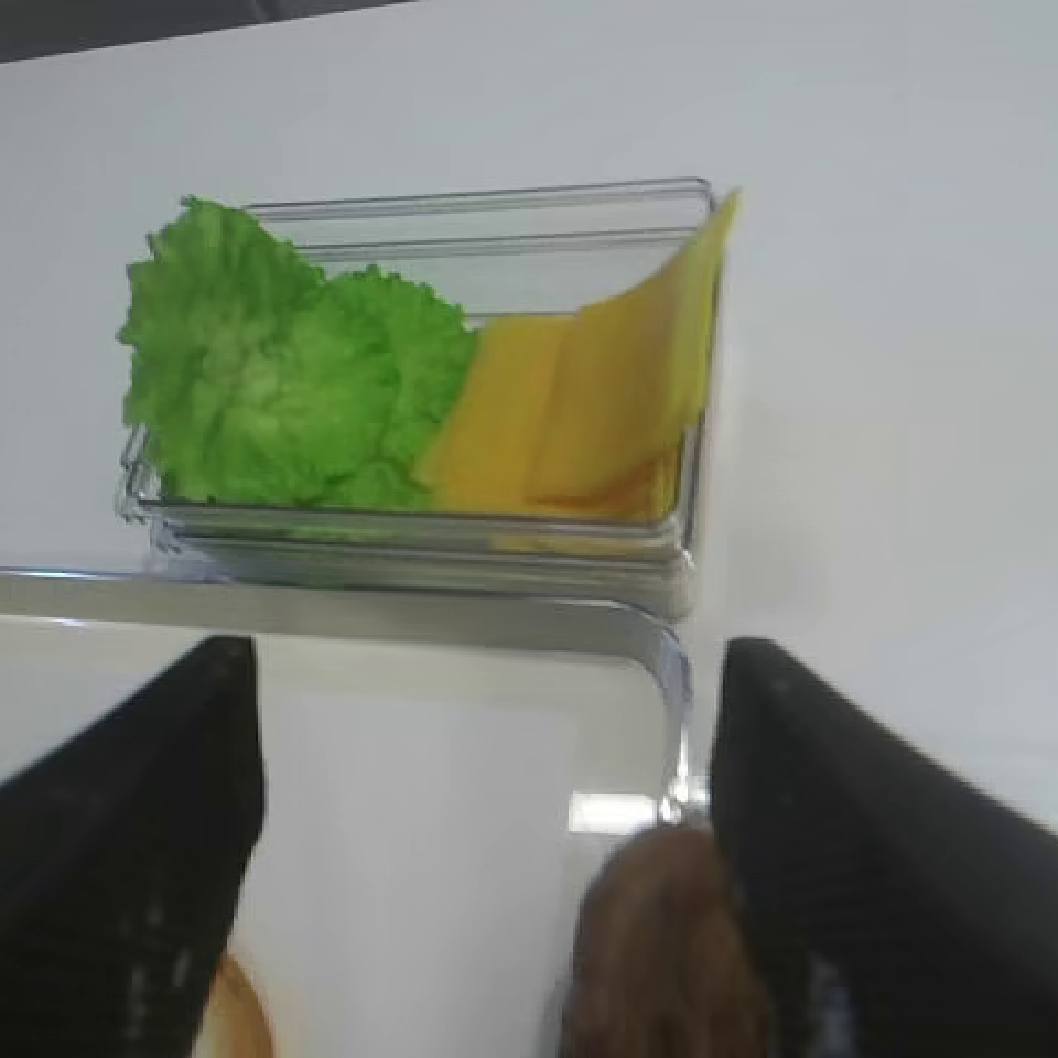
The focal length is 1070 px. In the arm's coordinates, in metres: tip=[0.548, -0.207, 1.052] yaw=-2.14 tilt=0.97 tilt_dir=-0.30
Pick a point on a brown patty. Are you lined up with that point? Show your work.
Brown patty: at (662, 957)
Going straight down, the gripper lands at: (729, 937)
Offset right in the image ≈ -0.015 m
Offset up in the image ≈ -0.005 m
Image right, in the arm's axes = (cos(yaw), sin(yaw)) = (cos(-2.14), sin(-2.14)) = (-0.539, -0.842)
Image up, in the arm's axes = (-sin(yaw), cos(yaw)) = (0.842, -0.539)
Move = offset right * image right + offset up * image up = -0.015 * (-0.539, -0.842) + (-0.005) * (0.842, -0.539) = (0.004, 0.015) m
Goal = tip + move = (0.548, -0.207) + (0.004, 0.015) = (0.552, -0.192) m
Distance to move = sqrt(0.004^2 + 0.015^2) = 0.016 m
Lined up (within 0.02 m)? 0.016 < 0.02, so yes
